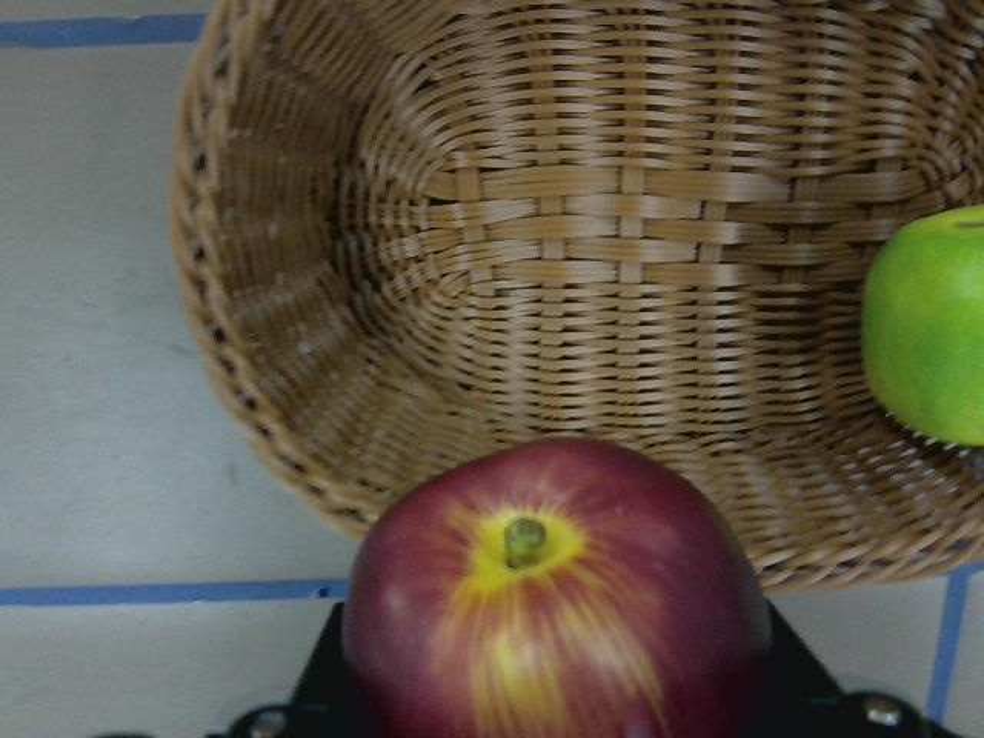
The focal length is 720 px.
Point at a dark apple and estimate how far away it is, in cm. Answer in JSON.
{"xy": [555, 591], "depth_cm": 11.5}
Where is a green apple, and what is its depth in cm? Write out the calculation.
Location: (924, 285)
Endpoints: (922, 219), (922, 432)
Size in the image = 432 - 219 = 213 px
True size ≈ 7.4 cm
Distance from the camera = focal length * true size / size in the image = 720 * 7.4 / 213 = 25.0 cm
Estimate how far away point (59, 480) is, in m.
0.310
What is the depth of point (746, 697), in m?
0.116
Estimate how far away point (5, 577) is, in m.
0.322
